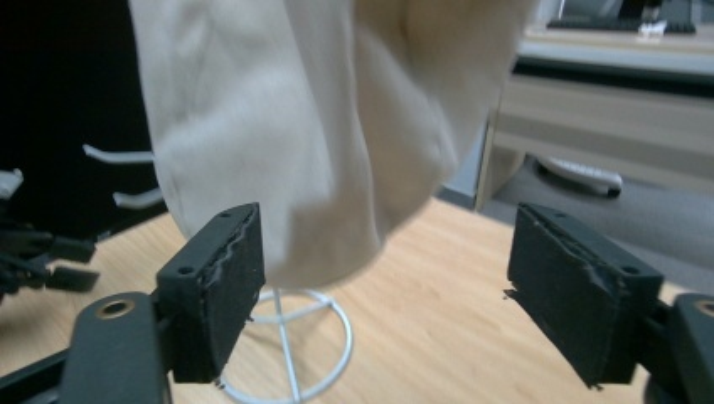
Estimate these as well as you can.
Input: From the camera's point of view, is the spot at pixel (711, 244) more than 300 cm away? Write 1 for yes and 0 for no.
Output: 0
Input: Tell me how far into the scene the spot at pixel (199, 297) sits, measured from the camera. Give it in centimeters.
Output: 6.5 cm
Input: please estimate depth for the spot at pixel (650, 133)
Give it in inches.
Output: 45.1 in
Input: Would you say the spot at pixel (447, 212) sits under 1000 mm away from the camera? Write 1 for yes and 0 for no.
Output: 1
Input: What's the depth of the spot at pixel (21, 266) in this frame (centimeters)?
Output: 33.0 cm
